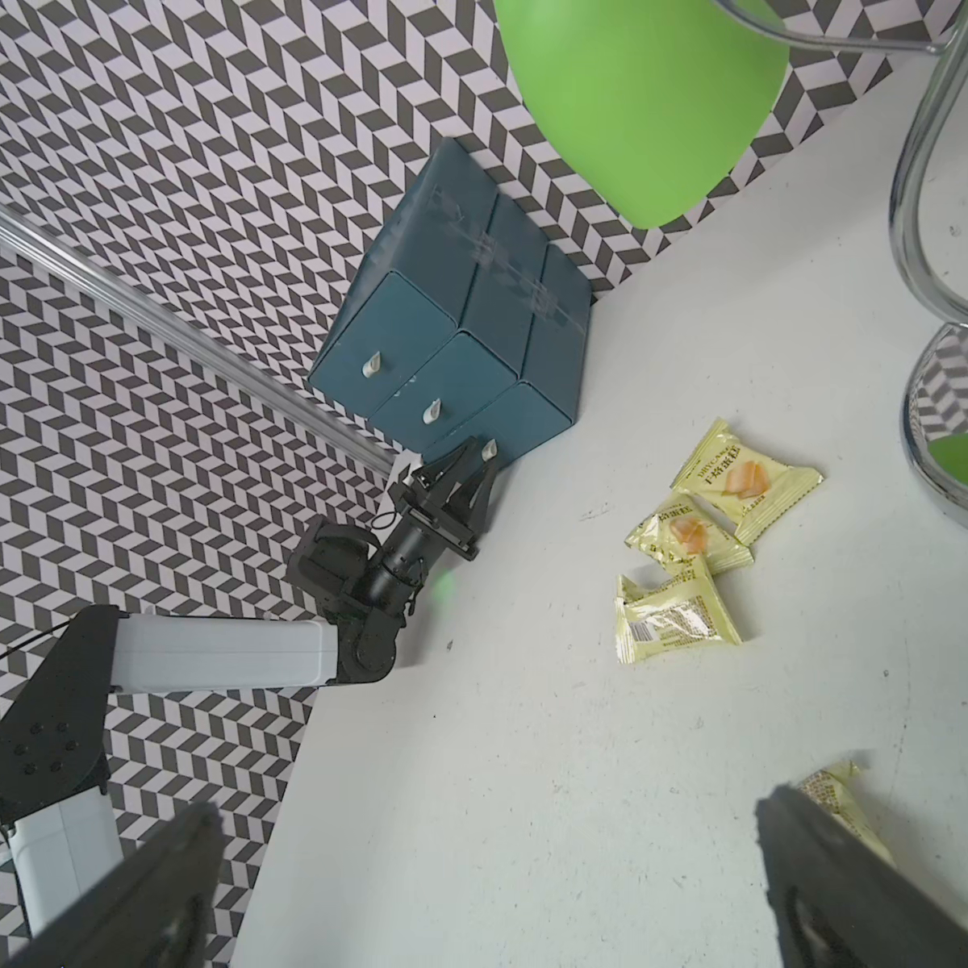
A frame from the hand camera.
how far r the fingers from the pale yellow cookie packet at (678, 616)
In mm, please. Just the number.
259

Is the teal drawer chest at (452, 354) less than 700 mm away from the gripper tips or not? True or false?
True

